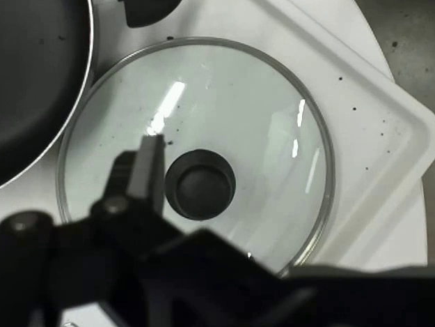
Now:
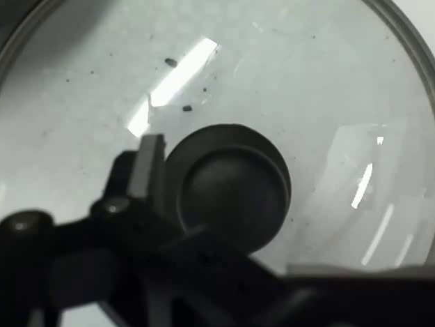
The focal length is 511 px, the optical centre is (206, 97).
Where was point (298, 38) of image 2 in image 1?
[223, 87]
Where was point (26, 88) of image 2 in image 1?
[79, 155]
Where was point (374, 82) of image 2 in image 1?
[271, 100]
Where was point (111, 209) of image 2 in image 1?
on the gripper
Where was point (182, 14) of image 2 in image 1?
[154, 92]
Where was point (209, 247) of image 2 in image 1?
on the gripper
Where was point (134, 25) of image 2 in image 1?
[129, 105]
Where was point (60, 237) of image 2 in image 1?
on the gripper
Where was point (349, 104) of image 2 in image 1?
[261, 116]
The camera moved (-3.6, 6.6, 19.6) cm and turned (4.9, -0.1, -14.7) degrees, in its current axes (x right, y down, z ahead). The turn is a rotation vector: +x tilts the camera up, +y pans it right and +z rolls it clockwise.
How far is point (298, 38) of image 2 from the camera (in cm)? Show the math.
Match in image 1: (223, 87)
Lens distortion: small
With the camera's turn undone = (223, 87) rotated by (-4.9, 0.1, 14.7) degrees = (220, 135)
Shift in y = 135 - 38 = 97 px
Pixels from centre = 135 - 97 = 38 px
Depth = (focal length × move down - pixels from centre × move ahead) / shift = (511 × 6.6 - 38 × 19.6) / 97 = (3372.6 - 744.8) / 97 = 2627.8 / 97 = 27.1 cm
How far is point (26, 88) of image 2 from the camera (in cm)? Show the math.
Match in image 1: (79, 155)
Lens distortion: small
With the camera's turn undone = (79, 155) rotated by (-4.9, 0.1, 14.7) degrees = (62, 165)
Shift in y = 165 - 88 = 77 px
Pixels from centre = 165 - 97 = 68 px
Depth = (focal length × move down - pixels from centre × move ahead) / shift = (511 × 6.6 - 68 × 19.6) / 77 = (3372.6 - 1332.8) / 77 = 2039.8 / 77 = 26.5 cm
